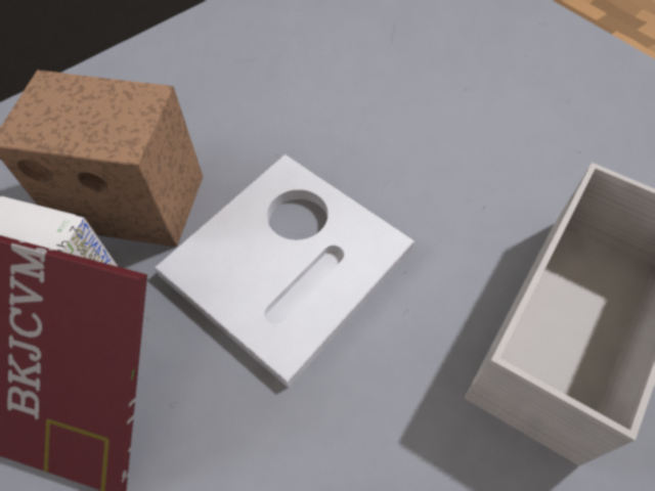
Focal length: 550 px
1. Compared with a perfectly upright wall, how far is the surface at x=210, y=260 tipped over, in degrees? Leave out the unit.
90
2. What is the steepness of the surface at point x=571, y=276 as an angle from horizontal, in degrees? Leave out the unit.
0
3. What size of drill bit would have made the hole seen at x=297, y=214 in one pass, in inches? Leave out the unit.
1
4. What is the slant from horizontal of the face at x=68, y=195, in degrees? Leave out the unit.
90
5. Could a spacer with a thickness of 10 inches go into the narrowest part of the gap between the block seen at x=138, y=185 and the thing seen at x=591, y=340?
Nope.
